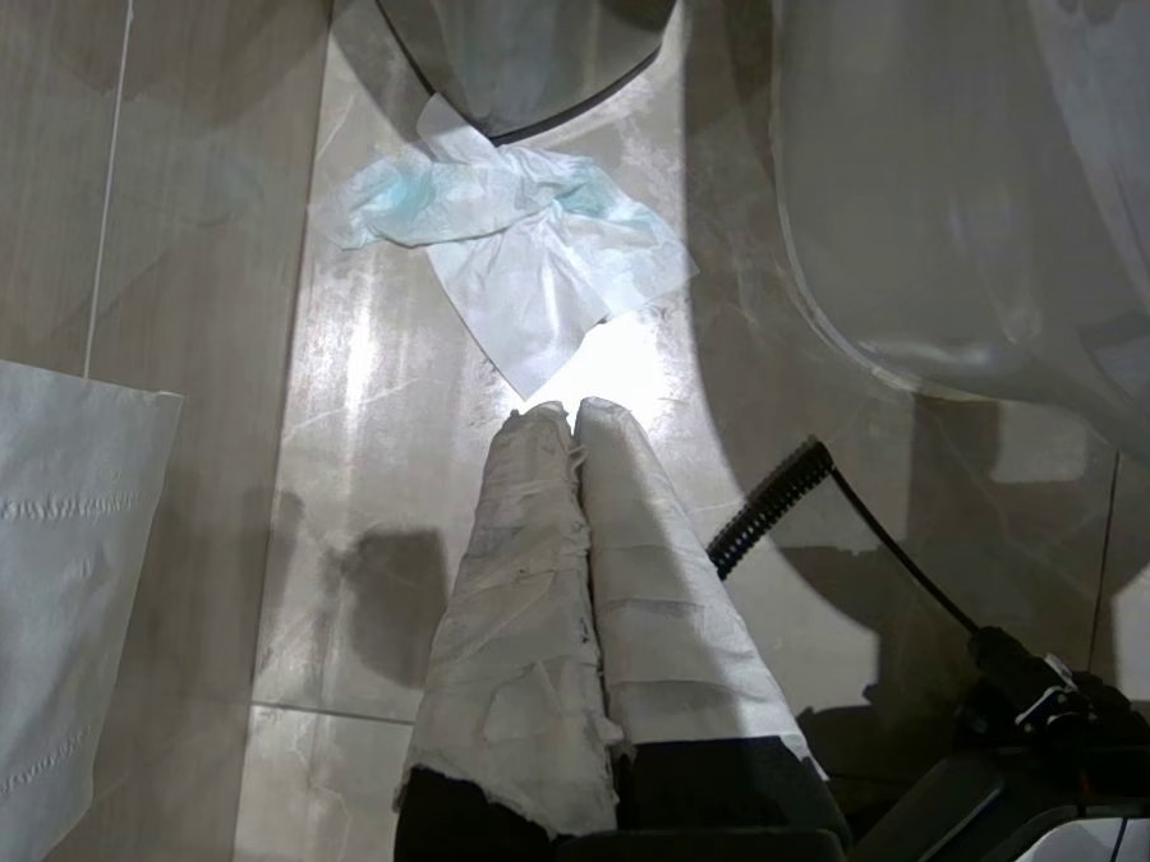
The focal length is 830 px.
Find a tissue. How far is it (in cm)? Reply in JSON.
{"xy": [555, 253], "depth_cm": 60.3}
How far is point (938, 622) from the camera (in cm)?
61.5
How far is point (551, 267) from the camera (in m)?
0.604
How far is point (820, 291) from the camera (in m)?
0.599
